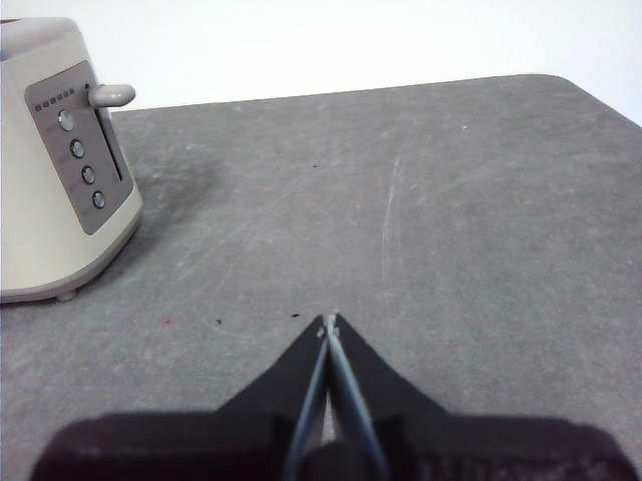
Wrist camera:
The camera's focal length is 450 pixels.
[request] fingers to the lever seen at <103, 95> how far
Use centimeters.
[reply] 29.5
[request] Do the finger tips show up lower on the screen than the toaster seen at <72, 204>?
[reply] yes
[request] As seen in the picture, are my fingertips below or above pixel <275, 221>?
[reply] below
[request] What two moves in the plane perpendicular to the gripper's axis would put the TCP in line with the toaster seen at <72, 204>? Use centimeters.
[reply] left 18.1 / down 2.2
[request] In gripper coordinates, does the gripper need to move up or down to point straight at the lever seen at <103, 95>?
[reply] up
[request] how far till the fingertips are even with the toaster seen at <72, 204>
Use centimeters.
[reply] 20.5
